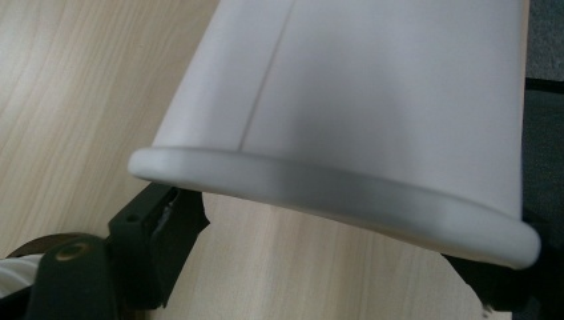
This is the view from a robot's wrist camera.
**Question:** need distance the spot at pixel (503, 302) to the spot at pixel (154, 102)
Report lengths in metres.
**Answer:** Straight-line distance, the spot at pixel (503, 302) to the spot at pixel (154, 102): 0.221 metres.

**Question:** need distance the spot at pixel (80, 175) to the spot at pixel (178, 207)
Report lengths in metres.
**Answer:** Straight-line distance, the spot at pixel (80, 175) to the spot at pixel (178, 207): 0.173 metres.

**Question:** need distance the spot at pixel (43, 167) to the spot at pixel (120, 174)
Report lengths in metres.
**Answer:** Straight-line distance, the spot at pixel (43, 167) to the spot at pixel (120, 174): 0.059 metres.

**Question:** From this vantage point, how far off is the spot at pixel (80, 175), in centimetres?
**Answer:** In camera coordinates, the spot at pixel (80, 175) has a depth of 20.6 centimetres.

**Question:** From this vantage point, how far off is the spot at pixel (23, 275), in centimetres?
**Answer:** The camera is separated from the spot at pixel (23, 275) by 13.4 centimetres.

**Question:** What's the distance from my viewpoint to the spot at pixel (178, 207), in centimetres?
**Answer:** The spot at pixel (178, 207) is at a depth of 7.9 centimetres.

